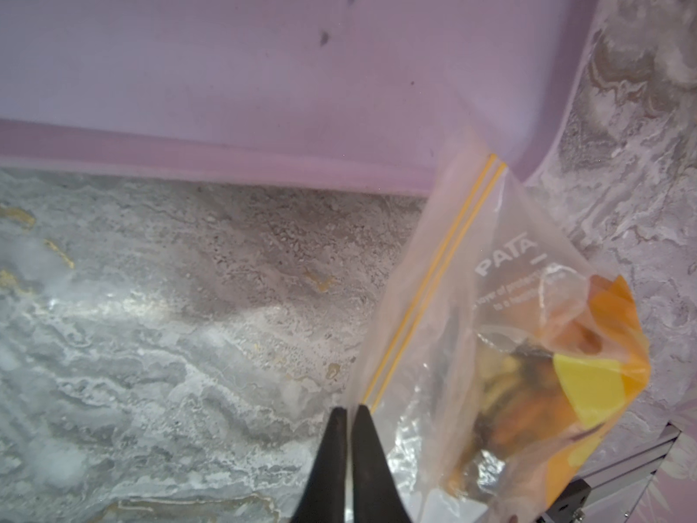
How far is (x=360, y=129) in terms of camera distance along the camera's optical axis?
0.109m

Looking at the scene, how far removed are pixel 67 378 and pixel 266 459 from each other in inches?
3.68

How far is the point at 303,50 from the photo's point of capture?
0.093 metres

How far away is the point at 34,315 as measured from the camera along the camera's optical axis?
94 millimetres

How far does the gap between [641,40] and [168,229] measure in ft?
0.782

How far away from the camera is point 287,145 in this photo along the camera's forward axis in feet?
0.333

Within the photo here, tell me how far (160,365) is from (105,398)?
0.022 meters

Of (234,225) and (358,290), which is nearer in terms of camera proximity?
(234,225)

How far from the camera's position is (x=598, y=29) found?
137 mm

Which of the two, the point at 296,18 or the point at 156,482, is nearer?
the point at 296,18

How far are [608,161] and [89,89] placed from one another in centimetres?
24.1

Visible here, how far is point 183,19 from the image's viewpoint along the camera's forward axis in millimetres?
80

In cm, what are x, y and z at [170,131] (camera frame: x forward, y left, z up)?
(8.8, 5.4, 3.7)

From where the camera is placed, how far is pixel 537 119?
0.134 m

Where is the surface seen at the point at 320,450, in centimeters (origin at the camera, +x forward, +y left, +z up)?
(7.7, 0.7, -4.6)

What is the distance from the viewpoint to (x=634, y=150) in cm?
17.7

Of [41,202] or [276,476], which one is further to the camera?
[276,476]

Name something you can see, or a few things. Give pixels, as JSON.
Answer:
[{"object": "ziploc bag", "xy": [462, 280]}]
